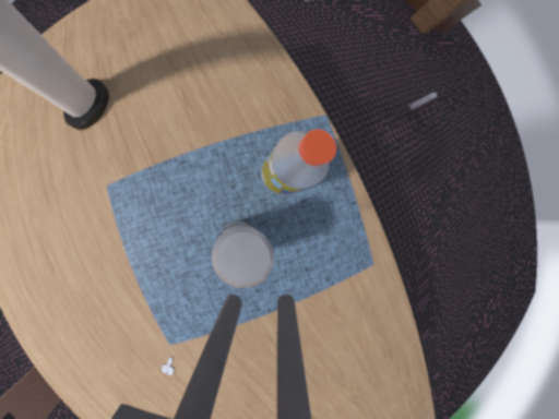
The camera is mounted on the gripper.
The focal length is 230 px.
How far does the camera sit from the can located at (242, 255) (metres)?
0.184m.

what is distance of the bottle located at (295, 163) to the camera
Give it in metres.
0.204m.

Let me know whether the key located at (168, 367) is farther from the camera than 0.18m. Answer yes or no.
Yes.

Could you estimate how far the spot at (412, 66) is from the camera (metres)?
1.547m.

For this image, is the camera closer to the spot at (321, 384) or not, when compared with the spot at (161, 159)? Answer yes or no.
No.

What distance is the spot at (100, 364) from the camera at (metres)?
0.255m.

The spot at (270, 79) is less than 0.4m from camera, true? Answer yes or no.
Yes.

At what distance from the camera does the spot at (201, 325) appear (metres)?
0.300m.

